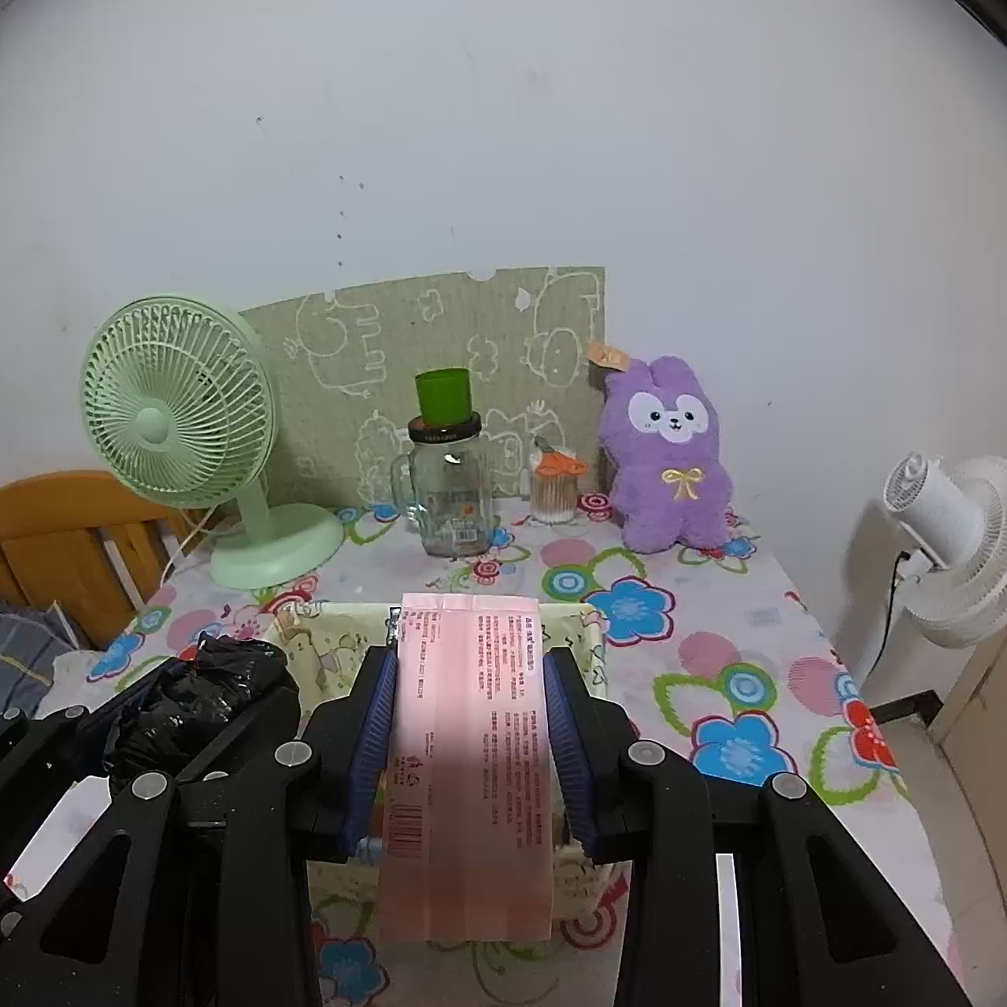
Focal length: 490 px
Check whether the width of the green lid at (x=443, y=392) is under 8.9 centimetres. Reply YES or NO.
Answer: YES
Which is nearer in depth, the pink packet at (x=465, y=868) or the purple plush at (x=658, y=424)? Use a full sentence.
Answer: Looking at the pink packet at (x=465, y=868) and the purple plush at (x=658, y=424), what sits nearer the lens is the pink packet.
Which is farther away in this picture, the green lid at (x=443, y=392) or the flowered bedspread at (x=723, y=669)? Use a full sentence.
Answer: Comparing the flowered bedspread at (x=723, y=669) and the green lid at (x=443, y=392), the more distant object is the green lid.
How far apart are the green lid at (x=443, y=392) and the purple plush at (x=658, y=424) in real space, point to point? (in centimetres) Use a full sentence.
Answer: The vector from the green lid at (x=443, y=392) to the purple plush at (x=658, y=424) has a length of 22.0 centimetres.
